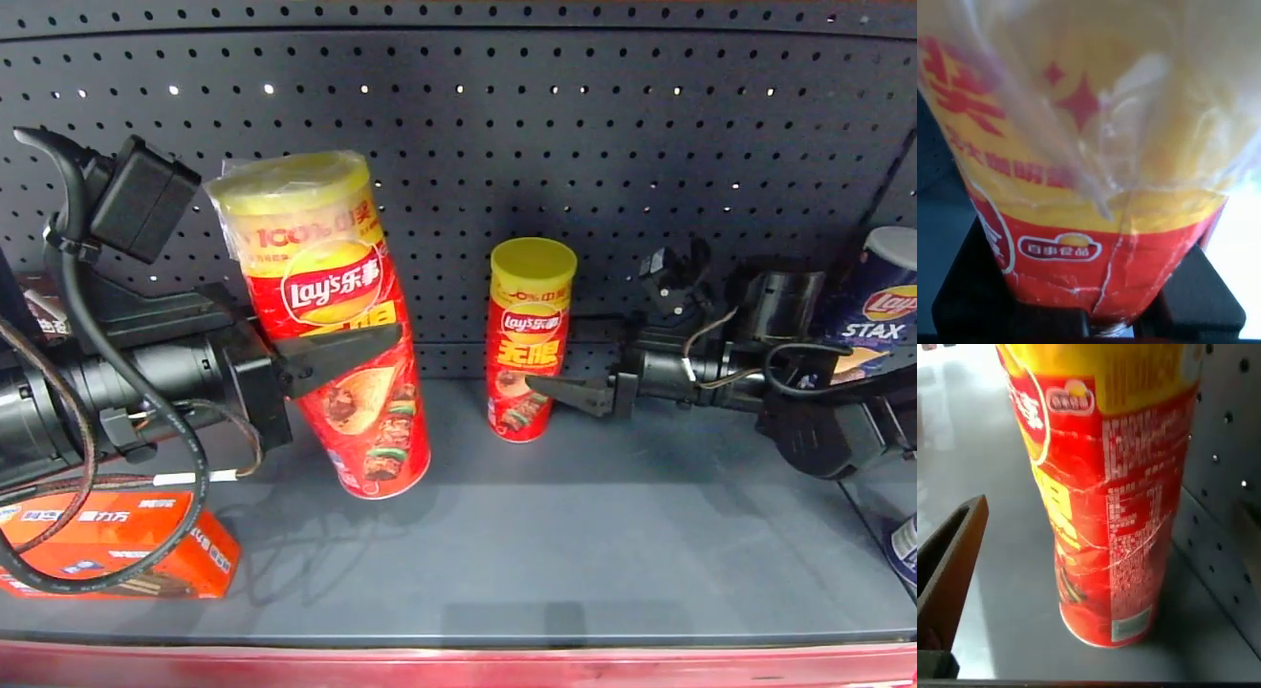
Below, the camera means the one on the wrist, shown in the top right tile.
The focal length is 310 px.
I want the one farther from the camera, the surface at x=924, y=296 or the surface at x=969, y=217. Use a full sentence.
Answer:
Of the surface at x=924, y=296 and the surface at x=969, y=217, the one farther from the camera is the surface at x=969, y=217.
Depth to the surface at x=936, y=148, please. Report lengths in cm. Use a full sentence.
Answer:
The surface at x=936, y=148 is at a depth of 35.3cm.
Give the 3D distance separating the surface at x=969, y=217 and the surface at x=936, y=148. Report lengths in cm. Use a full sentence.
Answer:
The 3D distance between the surface at x=969, y=217 and the surface at x=936, y=148 comes to 9.3cm.
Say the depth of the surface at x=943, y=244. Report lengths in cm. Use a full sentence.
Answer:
Judging by eye, the surface at x=943, y=244 is 33.5cm from the camera.
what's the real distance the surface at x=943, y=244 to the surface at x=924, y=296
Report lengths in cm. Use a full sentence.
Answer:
The estimated distance from the surface at x=924, y=296 to the surface at x=943, y=244 is 6.0cm.
